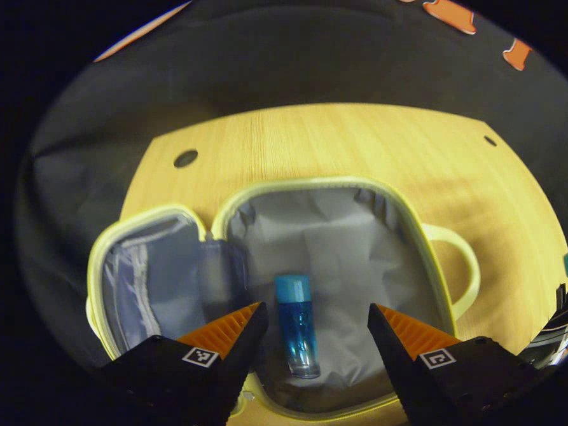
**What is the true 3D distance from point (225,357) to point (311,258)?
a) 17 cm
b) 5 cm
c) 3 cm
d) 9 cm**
a) 17 cm

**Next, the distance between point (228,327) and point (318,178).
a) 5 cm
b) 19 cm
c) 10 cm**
b) 19 cm

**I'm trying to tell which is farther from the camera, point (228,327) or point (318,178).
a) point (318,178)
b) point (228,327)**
a) point (318,178)

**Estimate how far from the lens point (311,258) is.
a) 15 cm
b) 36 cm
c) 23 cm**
c) 23 cm

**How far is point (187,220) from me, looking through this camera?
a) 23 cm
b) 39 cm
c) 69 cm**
a) 23 cm

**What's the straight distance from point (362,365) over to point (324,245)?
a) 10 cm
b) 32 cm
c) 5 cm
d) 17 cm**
d) 17 cm

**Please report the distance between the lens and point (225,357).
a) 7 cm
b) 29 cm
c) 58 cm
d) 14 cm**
a) 7 cm

